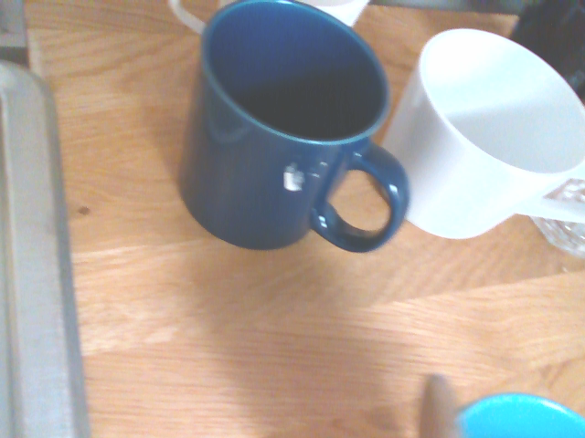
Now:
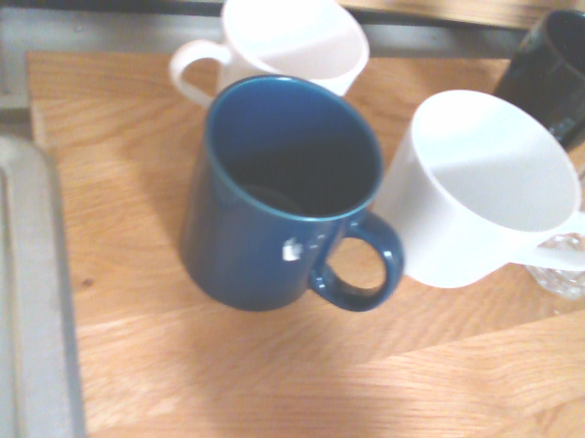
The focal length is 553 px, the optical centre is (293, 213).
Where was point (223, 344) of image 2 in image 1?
[222, 279]
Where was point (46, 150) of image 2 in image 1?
[42, 78]
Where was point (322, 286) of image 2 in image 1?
[324, 225]
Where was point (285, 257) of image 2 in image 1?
[286, 186]
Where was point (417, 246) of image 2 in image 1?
[424, 189]
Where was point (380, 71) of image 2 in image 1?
[388, 19]
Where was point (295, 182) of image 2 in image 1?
[301, 121]
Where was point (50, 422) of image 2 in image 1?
[41, 344]
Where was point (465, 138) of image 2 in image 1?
[477, 85]
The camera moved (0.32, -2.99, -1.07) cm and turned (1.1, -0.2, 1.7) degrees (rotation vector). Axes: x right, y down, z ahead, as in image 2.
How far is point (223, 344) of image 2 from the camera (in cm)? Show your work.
Same point in image 1: (222, 279)
Lens distortion: small
Without the rotation = (222, 279) rotated by (-1.1, 0.2, -1.7) degrees = (226, 292)
Parallax in y = 292 - 344 = -52 px
Pixels from centre = 292 - 213 = 79 px
Depth = (focal length * move down - pixels from centre * move ahead) / parallax = (553 * (-2.99) - 79 * (-1.07)) / (-52) = (-1653.47 - (-84.53)) / (-52) = -1568.94 / (-52) = 30.2 cm
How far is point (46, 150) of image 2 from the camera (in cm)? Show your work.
Same point in image 1: (42, 78)
Lens distortion: small
Without the rotation = (42, 78) rotated by (-1.1, 0.2, -1.7) degrees = (42, 97)
Parallax in y = 97 - 150 = -53 px
Pixels from centre = 97 - 213 = -116 px
Depth = (focal length * move down - pixels from centre * move ahead) / parallax = (553 * (-2.99) - (-116) * (-1.07)) / (-53) = (-1653.47 - 124.12) / (-53) = -1777.59 / (-53) = 33.5 cm
